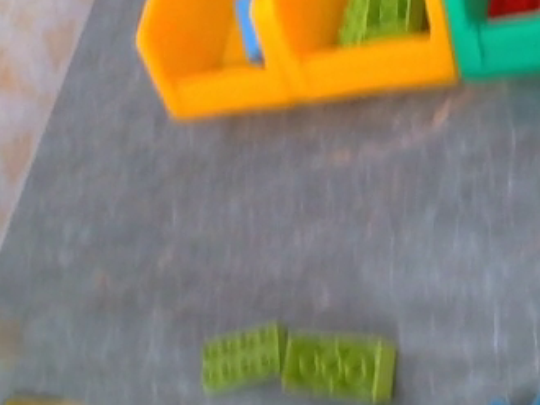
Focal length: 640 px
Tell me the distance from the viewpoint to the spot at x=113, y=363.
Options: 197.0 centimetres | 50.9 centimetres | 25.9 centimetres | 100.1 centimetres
50.9 centimetres
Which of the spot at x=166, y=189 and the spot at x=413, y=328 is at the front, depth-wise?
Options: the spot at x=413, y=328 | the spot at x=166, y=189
the spot at x=413, y=328
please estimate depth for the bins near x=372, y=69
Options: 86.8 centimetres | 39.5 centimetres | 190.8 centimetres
39.5 centimetres
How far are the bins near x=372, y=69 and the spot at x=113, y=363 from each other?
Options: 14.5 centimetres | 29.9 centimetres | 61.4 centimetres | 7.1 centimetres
29.9 centimetres
